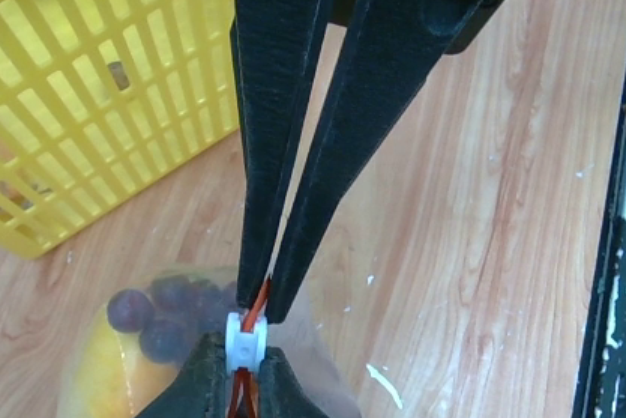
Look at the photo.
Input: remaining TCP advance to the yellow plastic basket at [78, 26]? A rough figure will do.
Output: 18 cm.
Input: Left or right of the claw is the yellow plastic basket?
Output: Left.
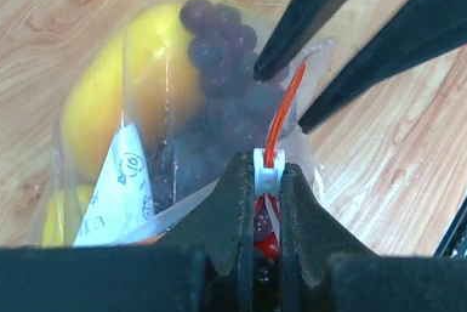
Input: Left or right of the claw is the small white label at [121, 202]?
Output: Left.
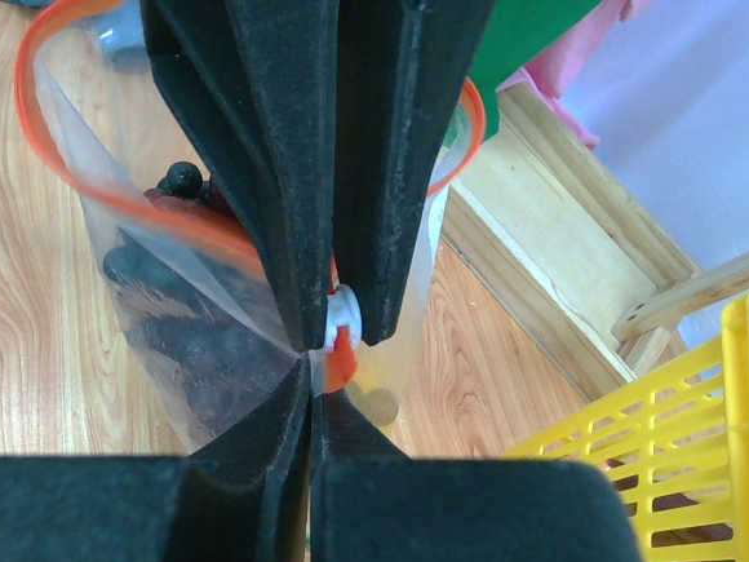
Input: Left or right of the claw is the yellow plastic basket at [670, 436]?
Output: Right.
